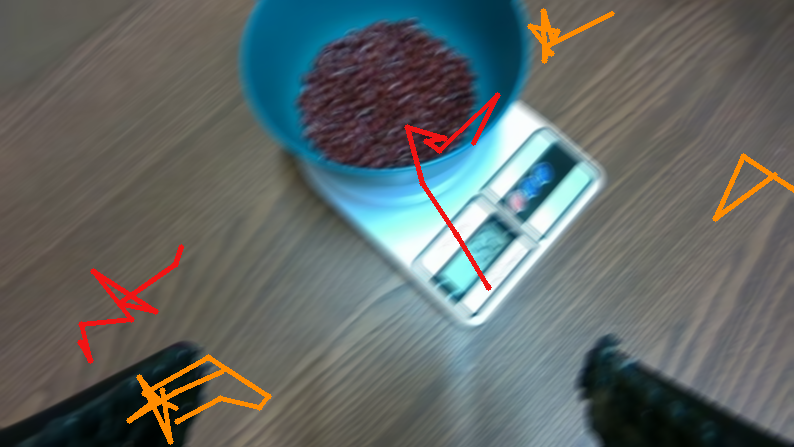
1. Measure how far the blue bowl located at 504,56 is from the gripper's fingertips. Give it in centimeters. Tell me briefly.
That's about 22.6 cm.
